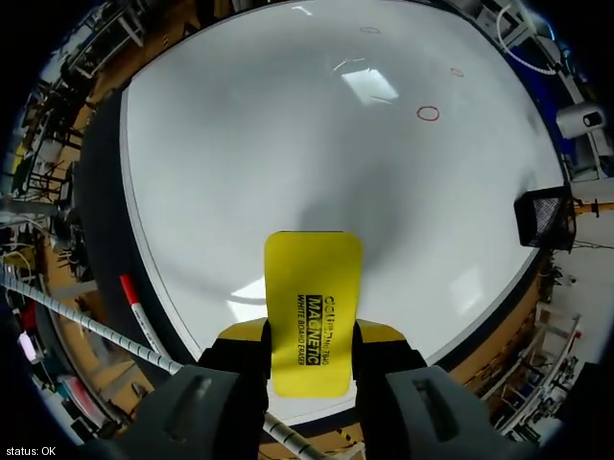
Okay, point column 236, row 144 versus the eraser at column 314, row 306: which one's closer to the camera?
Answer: The eraser at column 314, row 306 is nearer the lens.
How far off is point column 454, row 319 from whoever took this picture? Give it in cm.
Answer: It's 17.6 cm away.
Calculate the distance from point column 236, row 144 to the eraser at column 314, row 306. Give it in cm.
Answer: About 15.8 cm apart.
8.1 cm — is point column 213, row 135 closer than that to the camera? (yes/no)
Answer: no
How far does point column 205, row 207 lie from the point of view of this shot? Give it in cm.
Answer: It's 16.7 cm away.
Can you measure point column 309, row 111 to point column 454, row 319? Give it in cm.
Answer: 27.3 cm or so.
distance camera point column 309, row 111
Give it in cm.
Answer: 16.9 cm from the camera.
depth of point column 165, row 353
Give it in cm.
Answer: Depth: 16.5 cm.
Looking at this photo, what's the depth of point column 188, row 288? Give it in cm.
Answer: I'd say 16.7 cm.
